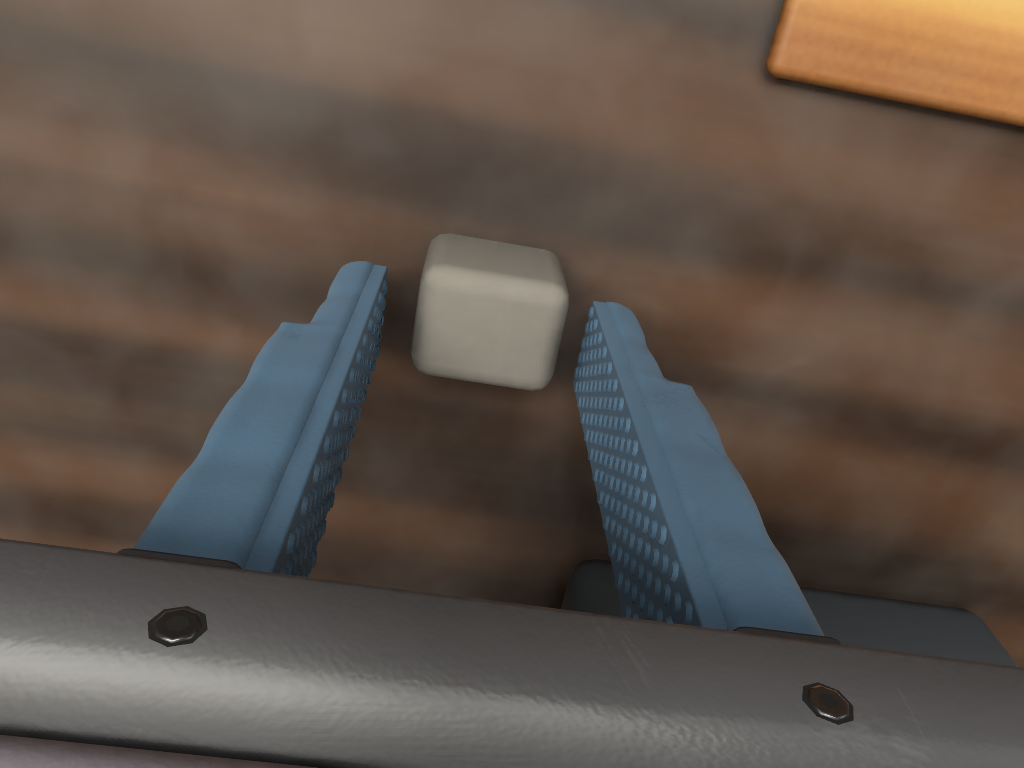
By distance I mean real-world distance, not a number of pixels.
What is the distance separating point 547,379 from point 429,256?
0.041 m

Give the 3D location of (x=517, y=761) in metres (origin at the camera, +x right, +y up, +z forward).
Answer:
(0.000, -0.029, 0.063)

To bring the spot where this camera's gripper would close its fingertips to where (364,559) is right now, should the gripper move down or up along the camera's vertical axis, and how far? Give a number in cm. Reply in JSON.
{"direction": "down", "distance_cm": 7.0}

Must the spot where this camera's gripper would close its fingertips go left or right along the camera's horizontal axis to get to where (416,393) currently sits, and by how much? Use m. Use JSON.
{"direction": "left", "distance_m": 0.020}

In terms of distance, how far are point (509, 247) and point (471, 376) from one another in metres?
0.036

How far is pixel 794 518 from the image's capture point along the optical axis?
10.04 inches

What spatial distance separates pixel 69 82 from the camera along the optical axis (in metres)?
0.195

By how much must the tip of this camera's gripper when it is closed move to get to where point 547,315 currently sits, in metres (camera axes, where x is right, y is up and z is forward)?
(0.015, 0.001, -0.022)

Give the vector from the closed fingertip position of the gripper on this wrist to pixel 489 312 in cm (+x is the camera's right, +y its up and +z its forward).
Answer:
(0.2, 0.2, -2.2)

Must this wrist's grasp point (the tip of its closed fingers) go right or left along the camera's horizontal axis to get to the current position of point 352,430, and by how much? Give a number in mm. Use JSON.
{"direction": "left", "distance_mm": 25}

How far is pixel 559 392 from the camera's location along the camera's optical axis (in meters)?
0.234

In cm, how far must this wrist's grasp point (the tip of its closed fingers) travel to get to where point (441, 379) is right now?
3.0

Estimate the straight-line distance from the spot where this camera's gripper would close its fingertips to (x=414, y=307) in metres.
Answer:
0.025

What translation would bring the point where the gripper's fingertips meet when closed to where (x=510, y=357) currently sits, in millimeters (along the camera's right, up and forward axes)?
(7, -8, -17)

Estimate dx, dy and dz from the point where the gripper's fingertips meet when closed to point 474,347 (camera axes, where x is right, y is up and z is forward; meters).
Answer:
(-0.002, -0.006, -0.019)

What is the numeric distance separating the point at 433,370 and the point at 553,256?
1.74 inches

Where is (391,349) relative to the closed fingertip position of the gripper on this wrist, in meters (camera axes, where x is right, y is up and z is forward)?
(-0.026, -0.005, 0.019)

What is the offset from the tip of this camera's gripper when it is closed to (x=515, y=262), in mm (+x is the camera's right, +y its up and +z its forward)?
(8, 15, -12)

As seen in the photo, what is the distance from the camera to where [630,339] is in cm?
18.3

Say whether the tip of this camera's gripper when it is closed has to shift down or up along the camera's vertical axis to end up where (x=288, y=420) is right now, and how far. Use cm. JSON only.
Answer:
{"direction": "down", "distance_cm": 2.0}
